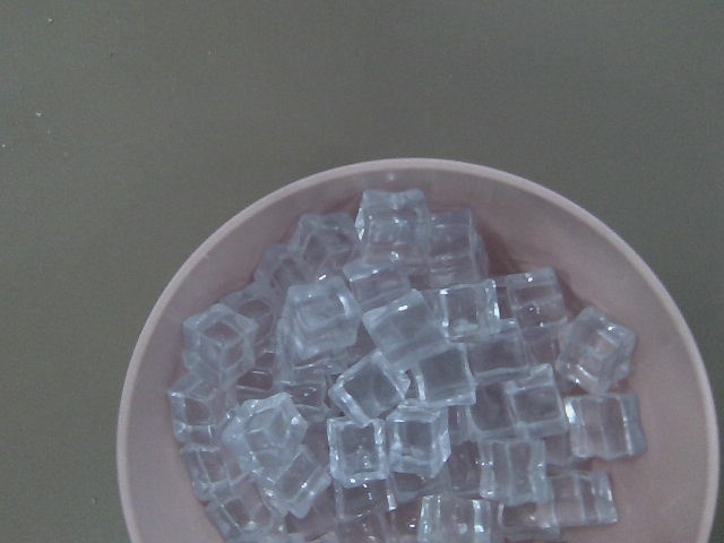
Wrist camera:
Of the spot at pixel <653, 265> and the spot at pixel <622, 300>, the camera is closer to the spot at pixel <622, 300>.
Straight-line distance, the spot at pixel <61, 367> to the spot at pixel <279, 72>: 0.193 m.
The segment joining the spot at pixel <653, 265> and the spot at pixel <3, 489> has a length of 0.362 m.
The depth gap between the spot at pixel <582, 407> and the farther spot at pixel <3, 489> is 0.069 m.
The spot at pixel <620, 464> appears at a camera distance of 0.211 m.
